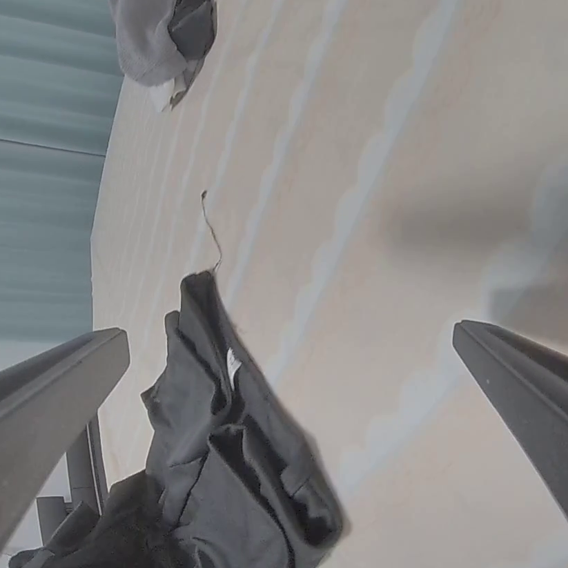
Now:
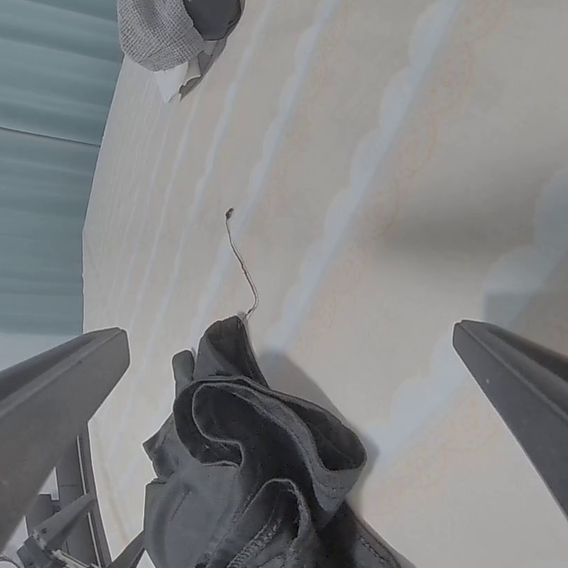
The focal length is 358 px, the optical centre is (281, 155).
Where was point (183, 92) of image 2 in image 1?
[173, 104]
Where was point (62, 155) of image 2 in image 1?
[70, 167]
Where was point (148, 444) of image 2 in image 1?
[145, 395]
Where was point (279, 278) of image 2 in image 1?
[234, 237]
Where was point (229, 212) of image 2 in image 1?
[203, 194]
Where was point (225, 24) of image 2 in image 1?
[202, 47]
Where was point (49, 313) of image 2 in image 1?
[59, 321]
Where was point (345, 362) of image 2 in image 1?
[271, 287]
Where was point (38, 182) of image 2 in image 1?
[46, 193]
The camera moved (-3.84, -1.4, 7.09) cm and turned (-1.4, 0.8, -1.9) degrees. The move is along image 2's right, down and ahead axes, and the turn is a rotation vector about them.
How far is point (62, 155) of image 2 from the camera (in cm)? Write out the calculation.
Same point in image 1: (70, 167)
Lens distortion: too large to triangulate
Estimated depth ~ 155.6 cm
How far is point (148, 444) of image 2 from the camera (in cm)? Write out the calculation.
Same point in image 1: (145, 395)
Lens distortion: too large to triangulate
Estimated depth ~ 25.8 cm
